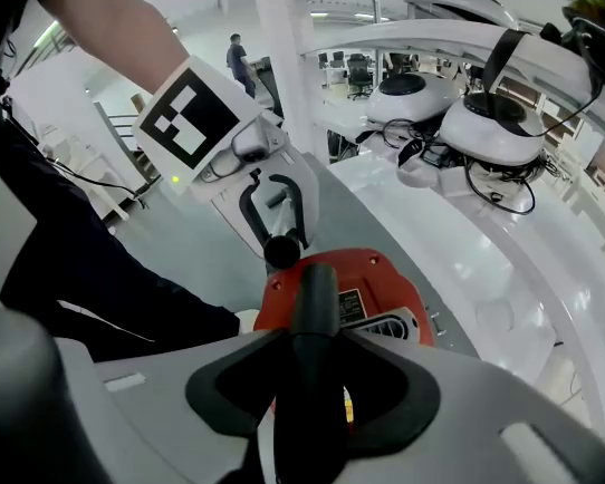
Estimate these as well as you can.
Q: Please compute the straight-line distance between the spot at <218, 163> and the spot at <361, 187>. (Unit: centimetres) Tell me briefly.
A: Between the spot at <218, 163> and the spot at <361, 187>, the distance is 109.6 cm.
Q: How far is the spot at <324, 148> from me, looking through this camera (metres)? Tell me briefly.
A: The distance from the camera to the spot at <324, 148> is 1.211 m.
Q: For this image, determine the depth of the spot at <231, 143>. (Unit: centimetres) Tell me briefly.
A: The distance between the lens and the spot at <231, 143> is 11.0 cm.
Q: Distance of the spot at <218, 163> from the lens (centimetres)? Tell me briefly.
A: The camera sees the spot at <218, 163> at a depth of 12.9 cm.
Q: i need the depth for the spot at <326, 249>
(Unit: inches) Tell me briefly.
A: From the viewpoint of this photo, the spot at <326, 249> is 27.9 in away.
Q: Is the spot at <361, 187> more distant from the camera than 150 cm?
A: no
